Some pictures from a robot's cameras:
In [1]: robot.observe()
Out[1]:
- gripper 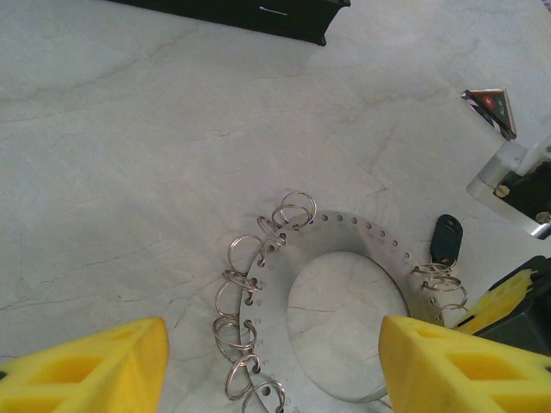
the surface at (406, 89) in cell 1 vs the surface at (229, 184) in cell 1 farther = surface at (406, 89) in cell 1
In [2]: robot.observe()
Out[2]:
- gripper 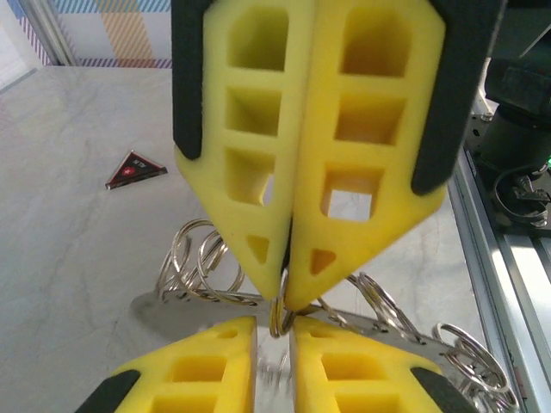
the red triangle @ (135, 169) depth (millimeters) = 397
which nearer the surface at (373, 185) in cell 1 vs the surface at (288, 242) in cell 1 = surface at (288, 242) in cell 1
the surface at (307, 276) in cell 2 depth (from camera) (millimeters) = 70
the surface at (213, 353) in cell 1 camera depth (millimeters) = 170
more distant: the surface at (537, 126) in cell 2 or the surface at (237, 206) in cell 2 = surface at (537, 126) in cell 2
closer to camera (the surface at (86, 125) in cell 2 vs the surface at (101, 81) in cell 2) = surface at (86, 125) in cell 2
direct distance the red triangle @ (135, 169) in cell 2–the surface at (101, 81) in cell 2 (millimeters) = 312
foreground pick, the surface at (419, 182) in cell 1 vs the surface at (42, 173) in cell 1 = surface at (42, 173) in cell 1
